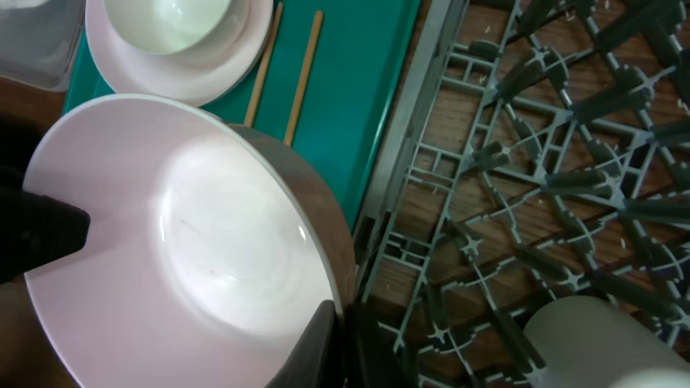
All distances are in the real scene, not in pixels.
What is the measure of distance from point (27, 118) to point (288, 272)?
0.389 meters

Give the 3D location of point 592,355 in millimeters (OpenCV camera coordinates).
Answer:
(125, 81, 172)

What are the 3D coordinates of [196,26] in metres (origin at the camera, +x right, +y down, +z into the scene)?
(-0.132, -0.151, 0.316)

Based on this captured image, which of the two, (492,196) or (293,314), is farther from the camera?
(492,196)

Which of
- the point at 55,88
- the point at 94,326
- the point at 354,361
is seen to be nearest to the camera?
the point at 354,361

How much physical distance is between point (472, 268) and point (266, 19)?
260 millimetres

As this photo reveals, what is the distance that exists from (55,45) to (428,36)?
1.239 feet

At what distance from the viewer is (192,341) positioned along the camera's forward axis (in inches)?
5.95

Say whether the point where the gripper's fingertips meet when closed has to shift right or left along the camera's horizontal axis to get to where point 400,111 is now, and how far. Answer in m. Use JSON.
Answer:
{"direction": "right", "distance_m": 0.031}

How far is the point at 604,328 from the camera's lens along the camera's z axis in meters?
0.187

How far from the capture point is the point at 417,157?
0.892 ft

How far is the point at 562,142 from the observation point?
0.814 feet

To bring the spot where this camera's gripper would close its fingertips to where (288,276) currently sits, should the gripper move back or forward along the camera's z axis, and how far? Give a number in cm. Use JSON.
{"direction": "forward", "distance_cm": 5.2}

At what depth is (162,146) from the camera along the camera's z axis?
0.431 ft

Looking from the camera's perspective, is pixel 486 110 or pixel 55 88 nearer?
pixel 486 110

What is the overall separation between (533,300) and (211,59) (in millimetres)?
323

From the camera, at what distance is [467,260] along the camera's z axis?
0.872 feet

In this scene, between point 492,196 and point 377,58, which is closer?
point 492,196

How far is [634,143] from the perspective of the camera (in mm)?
236

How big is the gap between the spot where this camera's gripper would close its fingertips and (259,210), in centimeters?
6.4

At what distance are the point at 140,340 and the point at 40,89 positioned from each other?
35.4cm

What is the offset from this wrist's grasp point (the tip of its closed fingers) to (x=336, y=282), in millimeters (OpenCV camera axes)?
(-1, -12, -6)

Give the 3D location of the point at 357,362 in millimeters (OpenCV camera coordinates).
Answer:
(3, 31, 63)

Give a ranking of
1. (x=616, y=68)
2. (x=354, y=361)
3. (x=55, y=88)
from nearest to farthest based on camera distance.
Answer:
(x=354, y=361), (x=616, y=68), (x=55, y=88)

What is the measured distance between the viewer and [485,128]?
256mm

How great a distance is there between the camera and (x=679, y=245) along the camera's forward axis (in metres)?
0.233

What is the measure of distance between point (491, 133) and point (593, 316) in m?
0.133
